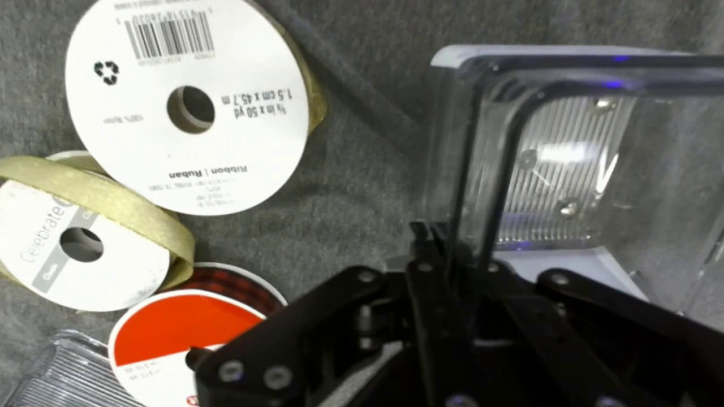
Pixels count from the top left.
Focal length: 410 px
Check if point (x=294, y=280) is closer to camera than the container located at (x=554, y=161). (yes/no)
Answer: no
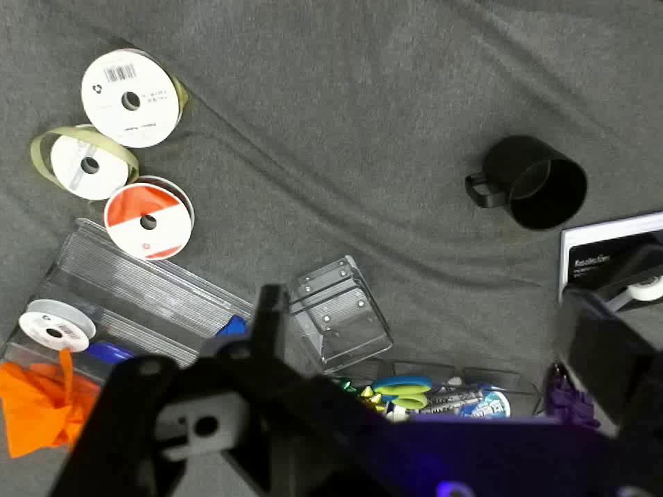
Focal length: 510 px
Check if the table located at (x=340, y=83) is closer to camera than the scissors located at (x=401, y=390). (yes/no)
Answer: yes
